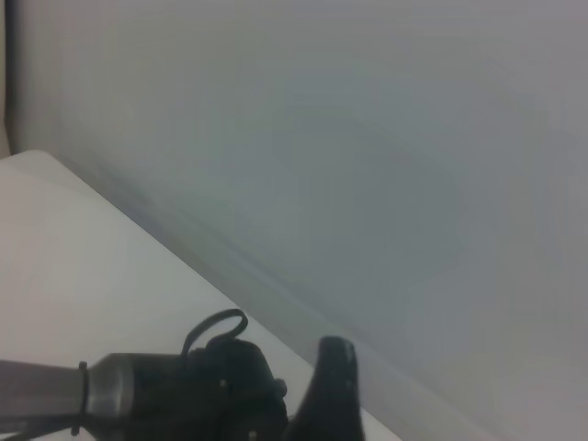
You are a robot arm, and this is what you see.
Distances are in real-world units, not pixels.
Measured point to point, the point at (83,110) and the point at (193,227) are 292 mm apart.
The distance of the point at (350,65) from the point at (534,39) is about 195 mm.
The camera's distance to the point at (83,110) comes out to 997 mm.
